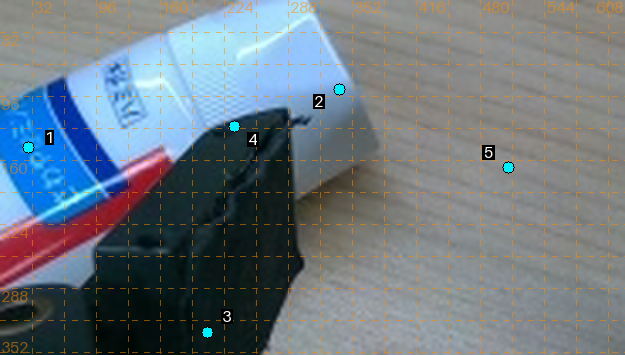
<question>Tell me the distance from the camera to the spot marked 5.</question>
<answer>Approximately 149 millimetres</answer>
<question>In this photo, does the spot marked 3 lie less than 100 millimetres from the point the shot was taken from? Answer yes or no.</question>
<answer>Yes</answer>
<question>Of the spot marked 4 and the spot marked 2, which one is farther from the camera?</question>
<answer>The spot marked 2</answer>
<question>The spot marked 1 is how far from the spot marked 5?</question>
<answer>Approximately 87 millimetres</answer>
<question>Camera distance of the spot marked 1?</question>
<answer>Approximately 129 millimetres</answer>
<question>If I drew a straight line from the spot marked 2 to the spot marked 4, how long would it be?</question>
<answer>Approximately 34 millimetres</answer>
